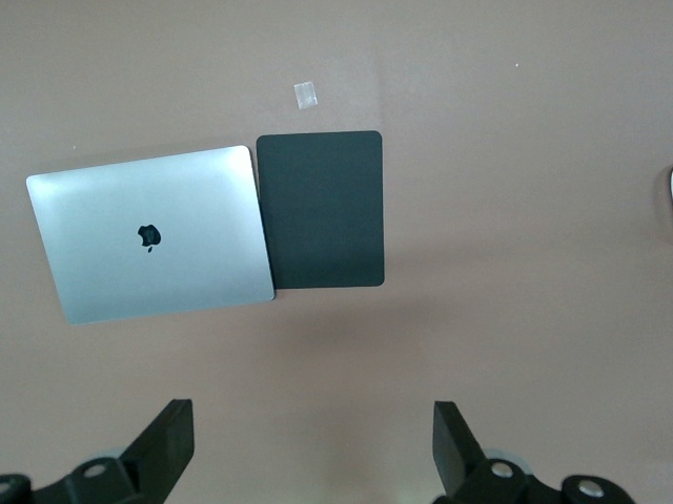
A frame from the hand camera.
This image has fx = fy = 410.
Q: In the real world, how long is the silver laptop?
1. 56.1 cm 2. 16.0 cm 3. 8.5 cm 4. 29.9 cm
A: 4.
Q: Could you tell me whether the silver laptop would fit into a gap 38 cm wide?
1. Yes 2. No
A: 1.
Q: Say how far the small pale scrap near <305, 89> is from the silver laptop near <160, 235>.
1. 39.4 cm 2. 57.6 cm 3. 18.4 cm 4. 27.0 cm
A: 4.
